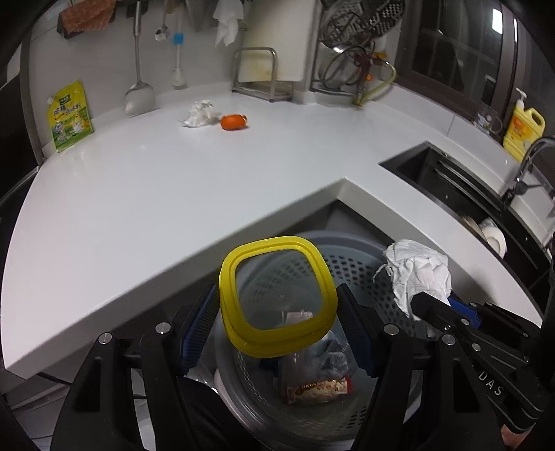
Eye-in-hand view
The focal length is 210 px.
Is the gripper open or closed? Partly open, around a yellow ring
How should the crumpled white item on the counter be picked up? Pinch it gently from above, since it looks light and soft.
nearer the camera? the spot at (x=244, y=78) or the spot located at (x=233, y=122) Going with the spot located at (x=233, y=122).
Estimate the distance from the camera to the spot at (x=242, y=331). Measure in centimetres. 9.7 cm from the camera.
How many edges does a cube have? Twelve edges
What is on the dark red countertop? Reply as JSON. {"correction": "The countertop is white, not dark red", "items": ["crumpled white item", "small orange object"]}
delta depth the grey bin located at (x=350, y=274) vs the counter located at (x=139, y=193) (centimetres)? That's about 11.3 cm.
